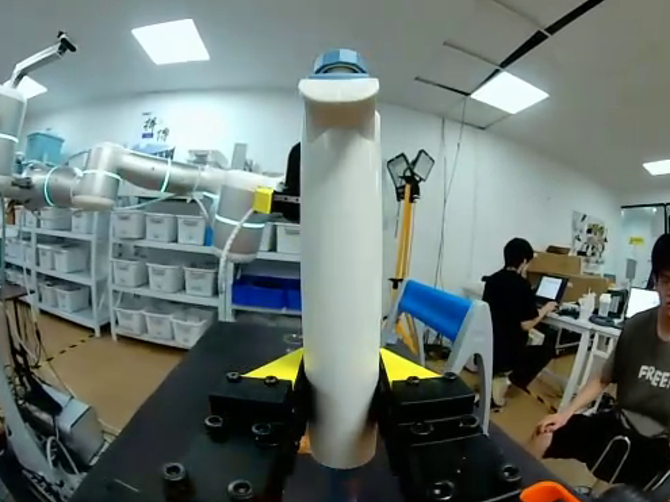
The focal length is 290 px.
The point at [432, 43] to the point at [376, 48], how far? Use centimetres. Roughly 44.2 centimetres in a straight line.
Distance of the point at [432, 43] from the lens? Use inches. The point at [432, 43] sits about 64.4 inches away.
